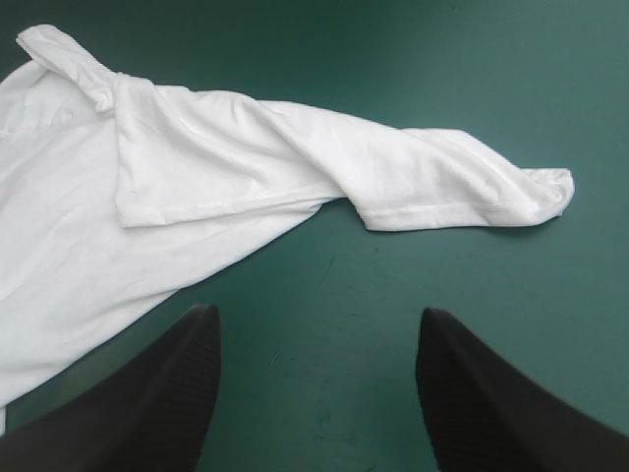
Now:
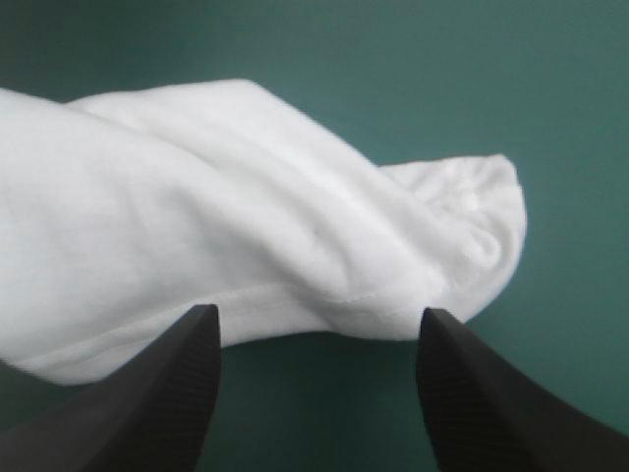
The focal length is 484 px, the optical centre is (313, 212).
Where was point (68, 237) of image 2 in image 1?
[393, 168]
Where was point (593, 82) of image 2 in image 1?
[614, 148]
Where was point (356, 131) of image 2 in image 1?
[506, 154]
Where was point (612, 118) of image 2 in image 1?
[622, 163]
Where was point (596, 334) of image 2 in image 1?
[610, 248]
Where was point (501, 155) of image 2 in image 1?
[566, 168]
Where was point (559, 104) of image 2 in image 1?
[598, 155]
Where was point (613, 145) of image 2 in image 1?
[622, 173]
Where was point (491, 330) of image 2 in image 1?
[561, 240]
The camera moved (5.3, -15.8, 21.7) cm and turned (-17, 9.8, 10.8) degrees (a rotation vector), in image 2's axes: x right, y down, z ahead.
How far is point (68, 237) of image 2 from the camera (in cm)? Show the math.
Same point in image 1: (393, 168)
Lens distortion: small
Corrected for the turn = (393, 168) rotated by (17, -9.8, -10.8) degrees = (288, 9)
Disparity in y = 9 - 237 = -228 px
Pixels from centre = 9 - 212 = -203 px
Depth = (focal length × move down - pixels from centre × move ahead) / disparity = (484 × (-15.8) - (-203) × 21.7) / (-228) = (-7647.2 - (-4405.1)) / (-228) = -3242.1 / (-228) = 14.2 cm
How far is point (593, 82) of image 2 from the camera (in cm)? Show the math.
Same point in image 1: (614, 148)
Lens distortion: small
Corrected for the turn = (614, 148) rotated by (17, -9.8, -10.8) degrees = (502, -46)
Disparity in y = -46 - 82 = -128 px
Pixels from centre = -46 - 212 = -258 px
Depth = (focal length × move down - pixels from centre × move ahead) / disparity = (484 × (-15.8) - (-258) × 21.7) / (-128) = (-7647.2 - (-5598.6)) / (-128) = -2048.6 / (-128) = 16.0 cm
